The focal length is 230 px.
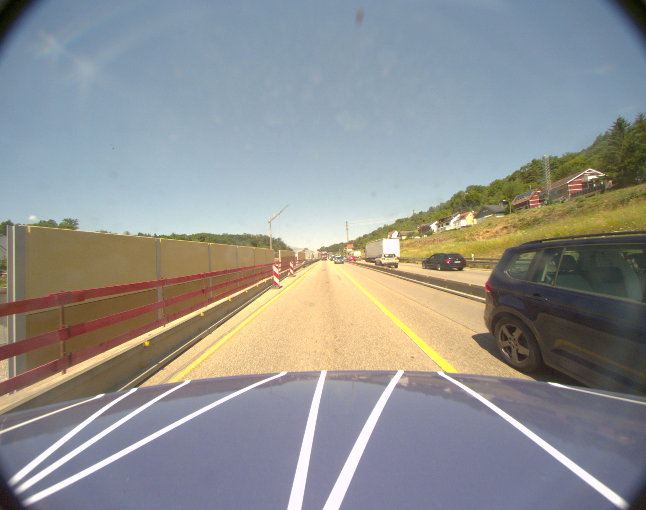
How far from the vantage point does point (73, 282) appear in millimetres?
7434

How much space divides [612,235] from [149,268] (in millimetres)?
26889

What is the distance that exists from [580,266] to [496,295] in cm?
108

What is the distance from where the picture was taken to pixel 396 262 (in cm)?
2249

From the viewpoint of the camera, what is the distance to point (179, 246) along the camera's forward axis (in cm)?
1283

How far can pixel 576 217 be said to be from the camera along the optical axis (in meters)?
33.7

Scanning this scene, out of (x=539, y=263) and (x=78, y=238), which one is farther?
(x=78, y=238)

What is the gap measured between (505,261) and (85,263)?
11764 mm

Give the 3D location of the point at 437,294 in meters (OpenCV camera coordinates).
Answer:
(4.43, 1.46, 8.92)

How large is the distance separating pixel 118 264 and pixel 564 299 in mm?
12802

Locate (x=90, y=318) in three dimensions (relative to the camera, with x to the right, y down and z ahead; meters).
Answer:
(-8.13, 2.13, 7.90)

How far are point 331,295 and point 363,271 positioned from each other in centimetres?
1301

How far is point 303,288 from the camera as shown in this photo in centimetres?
1184

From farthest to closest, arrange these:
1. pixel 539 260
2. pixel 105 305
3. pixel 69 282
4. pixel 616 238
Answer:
pixel 616 238 → pixel 69 282 → pixel 105 305 → pixel 539 260

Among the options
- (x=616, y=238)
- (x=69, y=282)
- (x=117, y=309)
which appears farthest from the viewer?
(x=616, y=238)

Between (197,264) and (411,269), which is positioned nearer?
(197,264)

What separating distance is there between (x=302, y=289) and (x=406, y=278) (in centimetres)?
605

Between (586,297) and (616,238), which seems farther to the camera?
(616,238)

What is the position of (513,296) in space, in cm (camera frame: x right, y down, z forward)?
(283, 58, 339)

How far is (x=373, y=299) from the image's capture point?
8362mm

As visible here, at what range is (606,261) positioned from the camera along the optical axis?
7.27 ft

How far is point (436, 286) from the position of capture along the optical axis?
953cm

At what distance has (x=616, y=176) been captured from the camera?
141 ft
